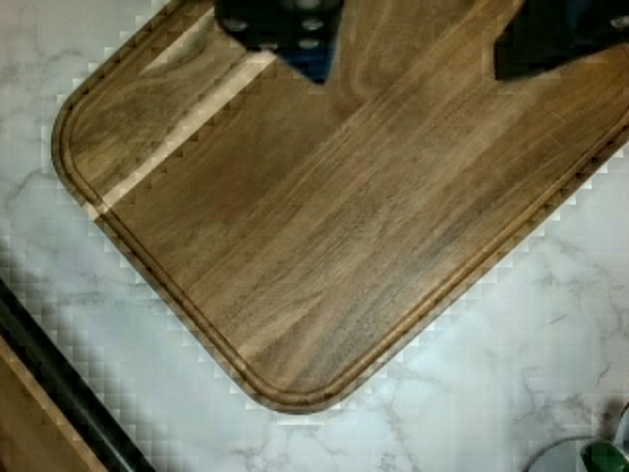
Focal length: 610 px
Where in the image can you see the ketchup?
Not in this picture.
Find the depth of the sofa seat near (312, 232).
Sofa seat not visible.
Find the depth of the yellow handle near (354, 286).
Not visible.
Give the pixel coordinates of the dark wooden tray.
(341, 227)
